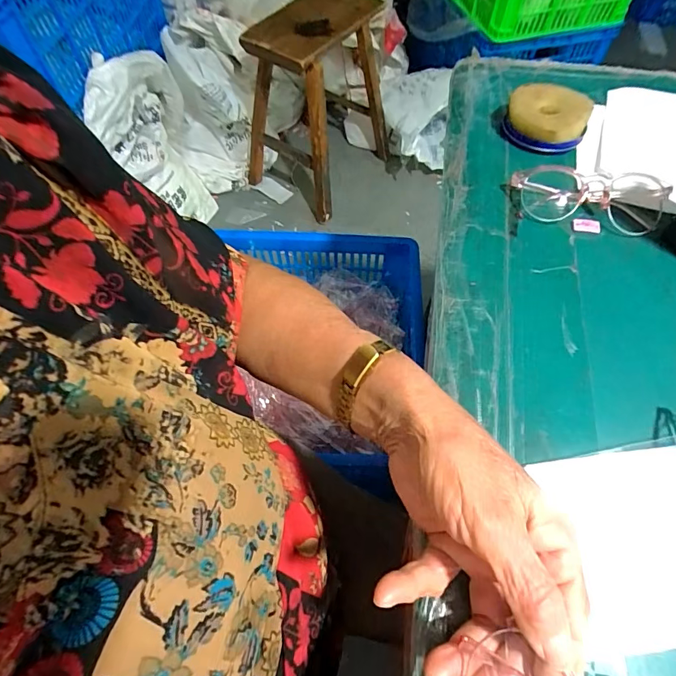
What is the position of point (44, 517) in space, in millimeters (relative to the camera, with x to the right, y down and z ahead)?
(-116, 71, 164)

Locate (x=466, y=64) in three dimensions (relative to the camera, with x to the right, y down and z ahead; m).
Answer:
(0.142, -0.302, 0.460)

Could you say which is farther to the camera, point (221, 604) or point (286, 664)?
point (286, 664)

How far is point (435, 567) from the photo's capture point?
8.10 inches

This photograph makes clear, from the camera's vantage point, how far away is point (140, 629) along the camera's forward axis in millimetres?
191

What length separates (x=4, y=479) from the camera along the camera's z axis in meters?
0.15

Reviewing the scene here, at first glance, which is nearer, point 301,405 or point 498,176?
point 498,176

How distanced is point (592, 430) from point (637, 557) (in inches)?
2.89

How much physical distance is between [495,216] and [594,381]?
0.505ft

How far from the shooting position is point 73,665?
0.17m

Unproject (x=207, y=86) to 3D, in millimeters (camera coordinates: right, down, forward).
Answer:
(-339, -654, 1084)

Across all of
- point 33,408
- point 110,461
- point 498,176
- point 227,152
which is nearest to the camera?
point 33,408

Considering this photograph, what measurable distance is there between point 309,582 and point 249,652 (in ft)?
0.27

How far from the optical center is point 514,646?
19.4cm

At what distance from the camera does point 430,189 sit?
1351 mm

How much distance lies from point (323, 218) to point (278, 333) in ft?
3.62

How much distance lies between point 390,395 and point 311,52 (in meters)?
1.03

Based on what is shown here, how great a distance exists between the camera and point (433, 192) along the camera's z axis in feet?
4.38

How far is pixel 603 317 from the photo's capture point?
0.31 metres

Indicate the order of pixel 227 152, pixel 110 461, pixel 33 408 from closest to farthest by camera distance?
pixel 33 408
pixel 110 461
pixel 227 152

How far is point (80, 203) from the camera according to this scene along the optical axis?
19.4cm

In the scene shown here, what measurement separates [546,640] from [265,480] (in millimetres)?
171

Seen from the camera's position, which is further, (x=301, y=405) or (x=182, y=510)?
(x=301, y=405)
